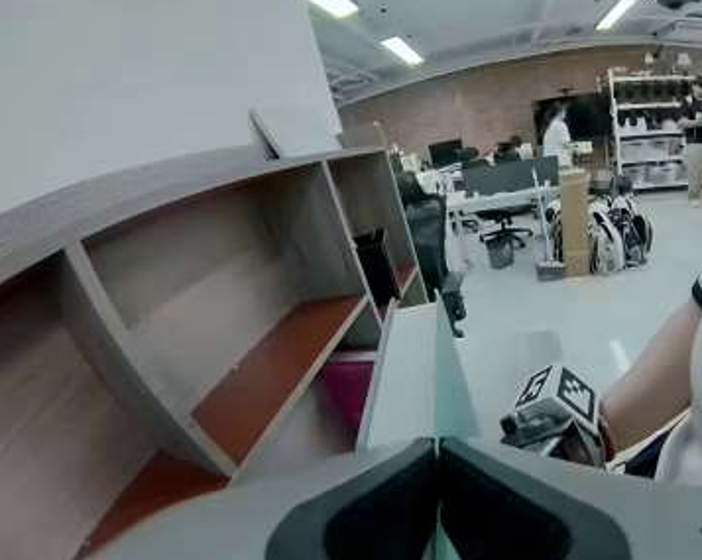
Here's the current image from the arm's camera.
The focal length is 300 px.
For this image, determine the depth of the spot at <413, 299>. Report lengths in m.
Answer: Somewhere near 0.725 metres.
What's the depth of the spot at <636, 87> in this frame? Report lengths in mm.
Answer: The camera is 2734 millimetres from the spot at <636, 87>.
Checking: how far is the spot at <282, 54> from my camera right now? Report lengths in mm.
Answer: That's 533 millimetres.
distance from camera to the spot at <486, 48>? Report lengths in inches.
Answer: 144.7 inches, roughly.
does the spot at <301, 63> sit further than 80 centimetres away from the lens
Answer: no
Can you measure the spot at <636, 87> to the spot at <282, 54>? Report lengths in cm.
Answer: Approximately 547.6 centimetres.
